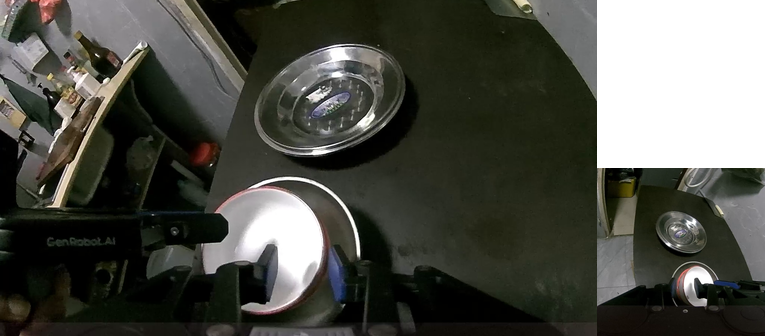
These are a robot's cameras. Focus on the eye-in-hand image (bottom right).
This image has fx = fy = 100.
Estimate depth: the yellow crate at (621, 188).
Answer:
1.095 meters
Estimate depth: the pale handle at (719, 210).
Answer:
0.535 meters
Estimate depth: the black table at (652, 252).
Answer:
0.254 meters
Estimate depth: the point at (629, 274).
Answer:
0.852 meters
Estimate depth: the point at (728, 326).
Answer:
0.037 meters
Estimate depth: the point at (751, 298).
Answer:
0.059 meters
